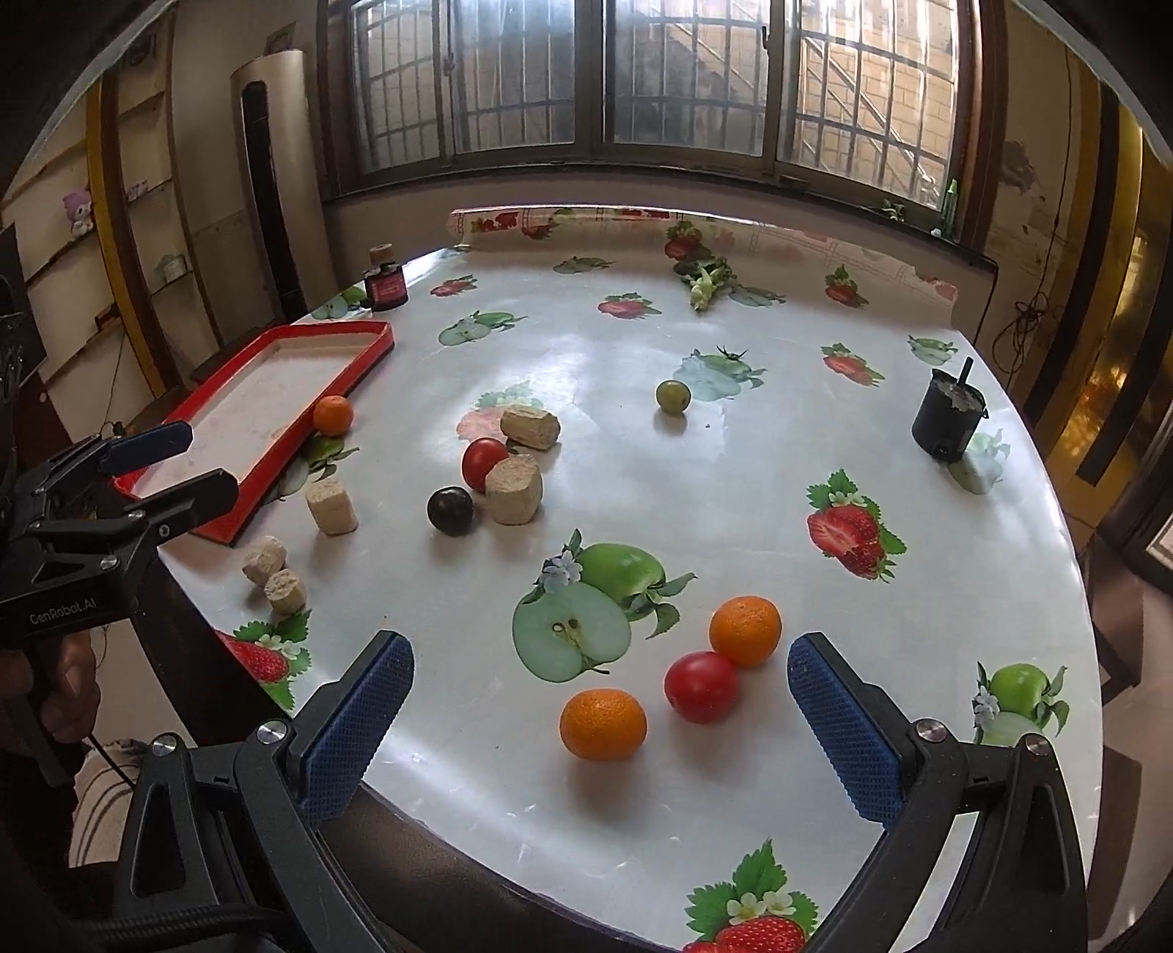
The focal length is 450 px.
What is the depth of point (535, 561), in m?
0.251
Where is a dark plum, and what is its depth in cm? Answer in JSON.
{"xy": [449, 510], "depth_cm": 25.2}
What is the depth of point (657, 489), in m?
0.290
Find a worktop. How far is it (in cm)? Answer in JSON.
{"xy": [660, 514], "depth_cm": 27.6}
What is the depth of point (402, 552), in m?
0.253
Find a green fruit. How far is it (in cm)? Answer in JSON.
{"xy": [673, 396], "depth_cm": 33.5}
